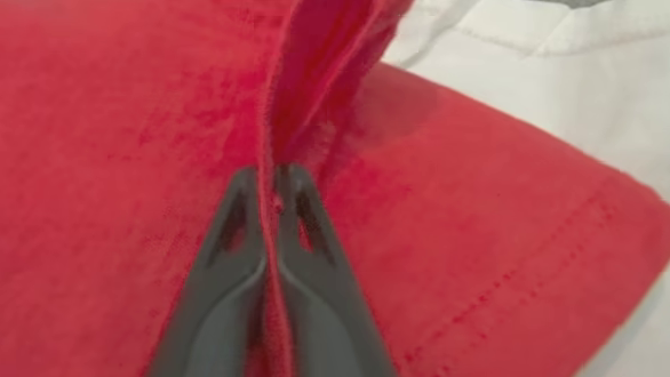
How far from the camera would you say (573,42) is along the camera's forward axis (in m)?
0.170

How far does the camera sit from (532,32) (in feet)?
0.583

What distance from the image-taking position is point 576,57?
6.55 inches

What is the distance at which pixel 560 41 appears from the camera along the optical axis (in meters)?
0.173

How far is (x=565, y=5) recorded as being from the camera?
0.586ft
